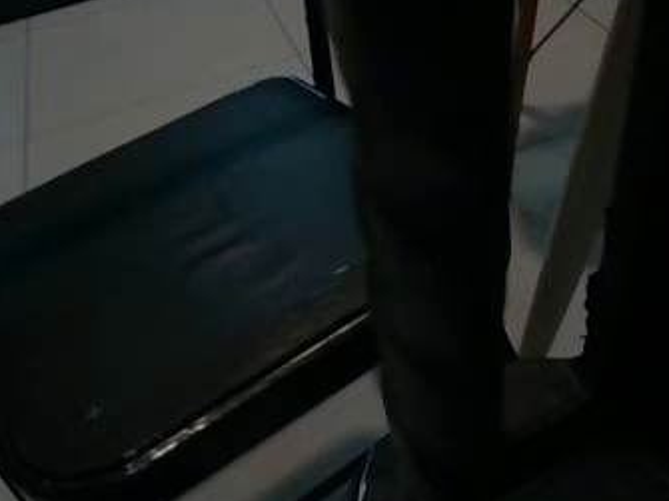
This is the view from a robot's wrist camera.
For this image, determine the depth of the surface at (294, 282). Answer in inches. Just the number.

22.2

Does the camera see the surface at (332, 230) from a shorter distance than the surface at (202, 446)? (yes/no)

No.

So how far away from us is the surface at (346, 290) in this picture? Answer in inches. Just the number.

21.6

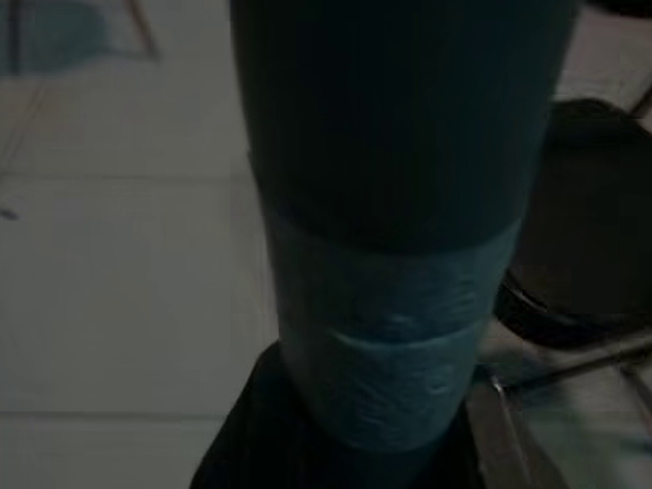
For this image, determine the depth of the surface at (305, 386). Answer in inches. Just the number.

2.7

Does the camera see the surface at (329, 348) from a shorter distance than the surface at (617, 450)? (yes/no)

Yes.

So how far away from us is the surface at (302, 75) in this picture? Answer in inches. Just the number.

2.1

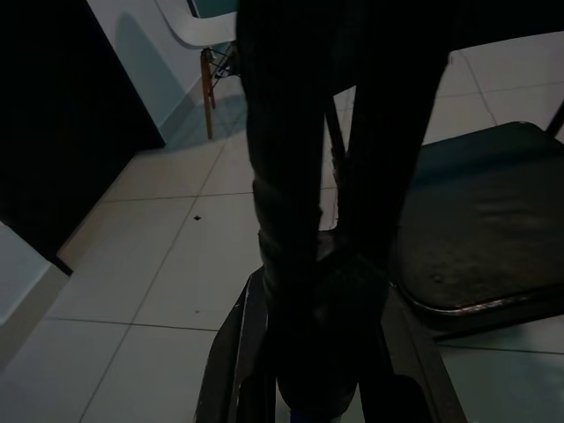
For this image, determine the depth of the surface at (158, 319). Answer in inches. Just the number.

39.5

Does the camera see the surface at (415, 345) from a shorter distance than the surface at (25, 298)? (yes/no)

Yes.

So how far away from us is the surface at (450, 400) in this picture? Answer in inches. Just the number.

2.5

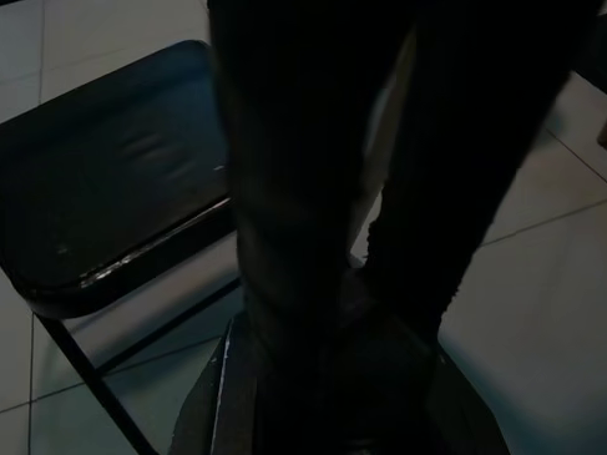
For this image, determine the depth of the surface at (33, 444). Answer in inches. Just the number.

29.5

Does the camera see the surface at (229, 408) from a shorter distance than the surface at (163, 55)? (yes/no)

Yes.

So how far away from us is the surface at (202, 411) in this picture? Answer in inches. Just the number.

2.8

